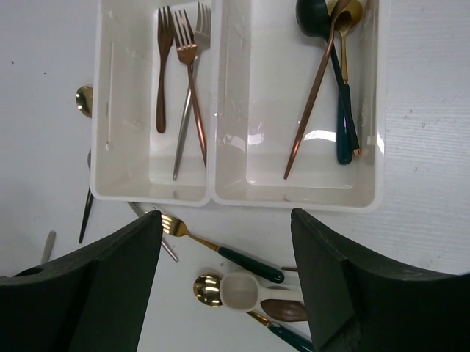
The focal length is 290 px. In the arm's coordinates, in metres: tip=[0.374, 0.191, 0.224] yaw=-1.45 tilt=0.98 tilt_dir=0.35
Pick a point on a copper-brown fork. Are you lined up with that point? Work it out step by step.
Copper-brown fork: pixel (186, 48)
Where the gripper would land if lowered vertically: (269, 208)
Gap right in the picture ≈ -0.115 m
Gap up in the picture ≈ 0.197 m
Picture right, in the arm's axes = (cos(yaw), sin(yaw)) = (cos(-1.45), sin(-1.45)) = (0.121, -0.993)
Picture up, in the arm's axes = (-sin(yaw), cos(yaw)) = (0.993, 0.121)
Move = gap right * picture right + gap up * picture up = -0.115 * (0.121, -0.993) + 0.197 * (0.993, 0.121) = (0.182, 0.138) m
Target = tip + move = (0.374, 0.191) + (0.182, 0.138) = (0.556, 0.329) m
Distance to move = sqrt(0.182^2 + 0.138^2) = 0.228 m
Lined up (within 0.02 m)? 0.228 >= 0.02, so no
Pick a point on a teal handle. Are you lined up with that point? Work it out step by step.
Teal handle: pixel (263, 270)
Where the gripper would land if lowered vertically: (269, 208)
Gap right in the picture ≈ -0.029 m
Gap up in the picture ≈ -0.074 m
Picture right, in the arm's axes = (cos(yaw), sin(yaw)) = (cos(-1.45), sin(-1.45)) = (0.121, -0.993)
Picture up, in the arm's axes = (-sin(yaw), cos(yaw)) = (0.993, 0.121)
Move = gap right * picture right + gap up * picture up = -0.029 * (0.121, -0.993) + (-0.074) * (0.993, 0.121) = (-0.077, 0.020) m
Target = tip + move = (0.374, 0.191) + (-0.077, 0.020) = (0.297, 0.211) m
Distance to move = sqrt((-0.077)^2 + 0.020^2) = 0.080 m
Lined up (within 0.02 m)? 0.080 >= 0.02, so no
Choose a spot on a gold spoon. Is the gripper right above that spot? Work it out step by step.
Gold spoon: pixel (84, 95)
Where the gripper would land if lowered vertically: (269, 208)
Gap right in the picture ≈ -0.278 m
Gap up in the picture ≈ 0.158 m
Picture right, in the arm's axes = (cos(yaw), sin(yaw)) = (cos(-1.45), sin(-1.45)) = (0.121, -0.993)
Picture up, in the arm's axes = (-sin(yaw), cos(yaw)) = (0.993, 0.121)
Move = gap right * picture right + gap up * picture up = -0.278 * (0.121, -0.993) + 0.158 * (0.993, 0.121) = (0.123, 0.295) m
Target = tip + move = (0.374, 0.191) + (0.123, 0.295) = (0.497, 0.486) m
Distance to move = sqrt(0.123^2 + 0.295^2) = 0.320 m
Lined up (within 0.02 m)? 0.320 >= 0.02, so no
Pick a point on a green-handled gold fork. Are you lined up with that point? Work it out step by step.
Green-handled gold fork: pixel (175, 227)
Where the gripper would land if lowered vertically: (269, 208)
Gap right in the picture ≈ -0.147 m
Gap up in the picture ≈ -0.027 m
Picture right, in the arm's axes = (cos(yaw), sin(yaw)) = (cos(-1.45), sin(-1.45)) = (0.121, -0.993)
Picture up, in the arm's axes = (-sin(yaw), cos(yaw)) = (0.993, 0.121)
Move = gap right * picture right + gap up * picture up = -0.147 * (0.121, -0.993) + (-0.027) * (0.993, 0.121) = (-0.045, 0.143) m
Target = tip + move = (0.374, 0.191) + (-0.045, 0.143) = (0.329, 0.334) m
Distance to move = sqrt((-0.045)^2 + 0.143^2) = 0.150 m
Lined up (within 0.02 m)? 0.150 >= 0.02, so no
